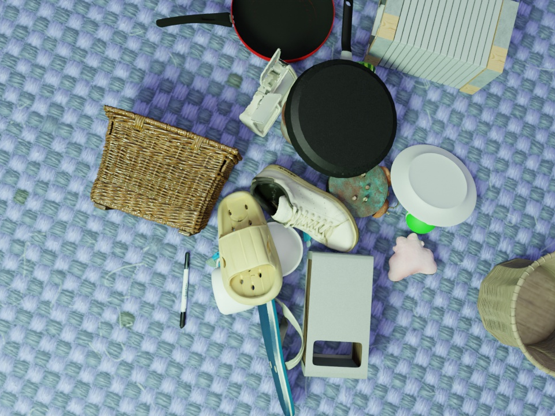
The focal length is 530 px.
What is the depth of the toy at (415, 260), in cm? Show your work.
Edges: (388, 263), (436, 264)
Physical span across the line of sight ≈ 9.7 cm
Apparent span = √((436 - 388)² + (264 - 263)²) = 48 px
Depth = focal length × physical span / apparent span = 530 × 9.7 / 48 = 107.1 cm
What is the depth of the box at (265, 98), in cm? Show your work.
Edges: (287, 63), (252, 131)
Physical span across the line of sight ≈ 14.6 cm
Apparent span = √((287 - 252)² + (131 - 63)²) = 76 px
Depth = focal length × physical span / apparent span = 530 × 14.6 / 76 = 101.8 cm
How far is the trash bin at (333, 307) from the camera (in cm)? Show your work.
Edges: (339, 253), (332, 378)
Physical span across the line of sight ≈ 24.3 cm
Apparent span = √((339 - 332)² + (378 - 253)²) = 125 px
Depth = focal length × physical span / apparent span = 530 × 24.3 / 125 = 103.0 cm
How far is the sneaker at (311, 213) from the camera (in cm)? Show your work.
Edges: (253, 179), (358, 240)
Physical span across the line of sight ≈ 23.4 cm
Apparent span = √((358 - 253)² + (240 - 179)²) = 121 px
Depth = focal length × physical span / apparent span = 530 × 23.4 / 121 = 102.5 cm
